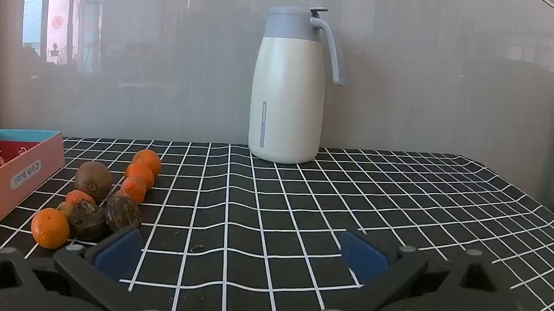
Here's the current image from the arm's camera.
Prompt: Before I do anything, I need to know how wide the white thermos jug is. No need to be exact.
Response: Side to side, the width of the white thermos jug is about 12cm.

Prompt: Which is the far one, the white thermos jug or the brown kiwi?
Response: As for the white thermos jug and the brown kiwi, the farther away is the white thermos jug.

